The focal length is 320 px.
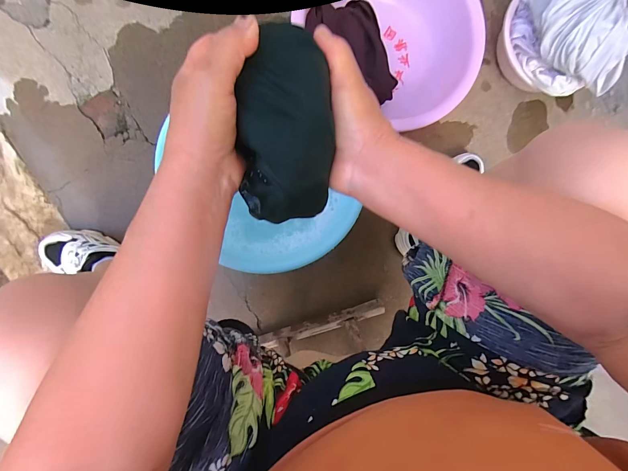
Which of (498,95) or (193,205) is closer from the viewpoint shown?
(193,205)

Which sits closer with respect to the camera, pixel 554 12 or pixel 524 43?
pixel 554 12

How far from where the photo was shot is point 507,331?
0.913 feet

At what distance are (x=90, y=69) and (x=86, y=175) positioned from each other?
19.7cm

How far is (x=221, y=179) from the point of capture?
8.39 inches

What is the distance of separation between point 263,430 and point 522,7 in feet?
2.66

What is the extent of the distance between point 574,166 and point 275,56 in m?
0.22

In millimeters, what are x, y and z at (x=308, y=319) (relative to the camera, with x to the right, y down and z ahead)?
(-11, 171, 646)

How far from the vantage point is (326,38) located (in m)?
0.23

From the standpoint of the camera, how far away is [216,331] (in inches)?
13.19

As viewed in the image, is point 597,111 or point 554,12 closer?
point 554,12

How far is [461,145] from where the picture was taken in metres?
0.69

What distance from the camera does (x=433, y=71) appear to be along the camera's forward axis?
2.067 ft

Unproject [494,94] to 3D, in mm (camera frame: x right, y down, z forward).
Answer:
(392, -306, 690)

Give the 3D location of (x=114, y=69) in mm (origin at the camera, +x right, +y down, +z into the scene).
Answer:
(-373, -311, 592)

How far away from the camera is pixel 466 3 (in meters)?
0.56

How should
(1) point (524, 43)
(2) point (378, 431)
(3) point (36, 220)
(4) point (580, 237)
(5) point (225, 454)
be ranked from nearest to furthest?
(4) point (580, 237) < (2) point (378, 431) < (5) point (225, 454) < (1) point (524, 43) < (3) point (36, 220)

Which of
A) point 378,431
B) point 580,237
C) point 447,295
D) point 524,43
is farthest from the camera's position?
point 524,43

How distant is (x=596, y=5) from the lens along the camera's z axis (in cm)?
49.9

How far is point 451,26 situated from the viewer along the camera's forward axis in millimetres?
593

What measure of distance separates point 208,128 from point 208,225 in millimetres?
61

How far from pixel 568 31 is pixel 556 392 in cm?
56.9

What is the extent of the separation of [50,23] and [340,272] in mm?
721
